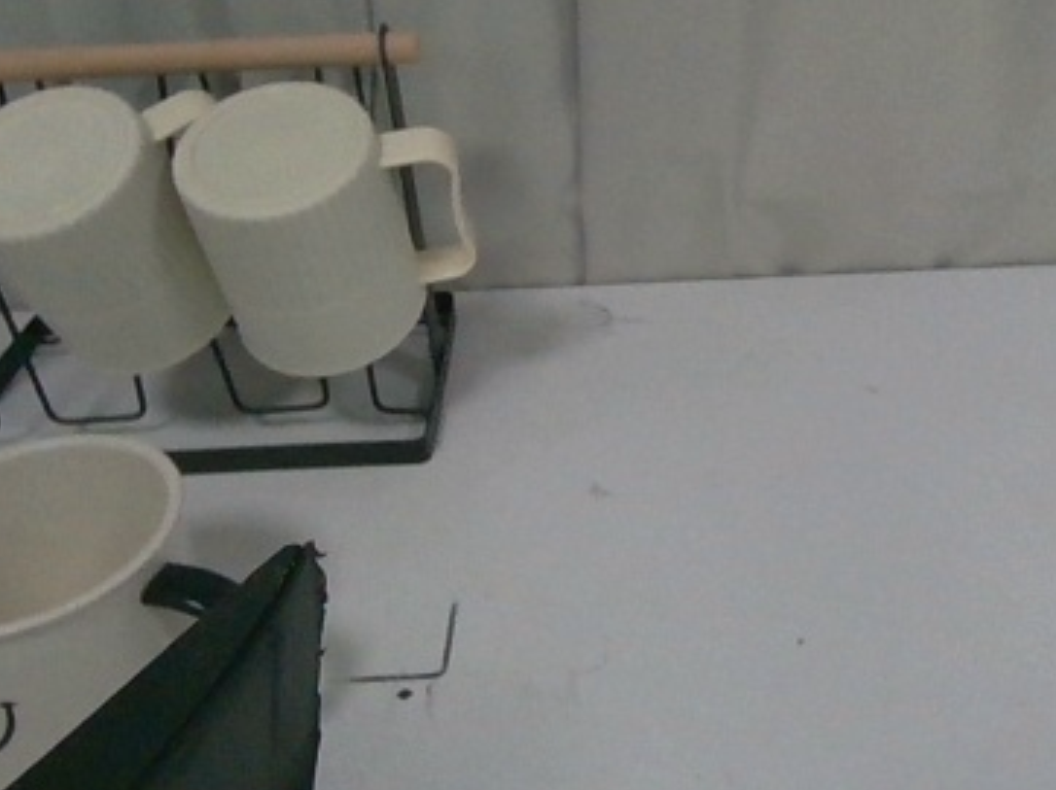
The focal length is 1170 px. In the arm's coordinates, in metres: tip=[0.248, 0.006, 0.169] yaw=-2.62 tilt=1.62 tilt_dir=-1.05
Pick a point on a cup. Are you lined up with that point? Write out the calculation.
Cup: at (16, 587)
Where the gripper would land if lowered straight down: below the picture
Offset right in the picture ≈ -0.231 m
Offset up in the picture ≈ 0.222 m
Picture right, in the arm's axes = (cos(yaw), sin(yaw)) = (cos(-2.62), sin(-2.62)) = (-0.867, -0.498)
Picture up, in the arm's axes = (-sin(yaw), cos(yaw)) = (0.498, -0.867)
Move = offset right × picture right + offset up × picture up = -0.231 × (-0.867, -0.498) + 0.222 × (0.498, -0.867) = (0.311, -0.077) m
Goal = tip + move = (0.248, 0.006) + (0.311, -0.077) = (0.559, -0.071) m
Length of the move = √(0.311² + (-0.077)²) = 0.320 m
Lined up (within 0.02 m)? 0.320 ≥ 0.02, so no
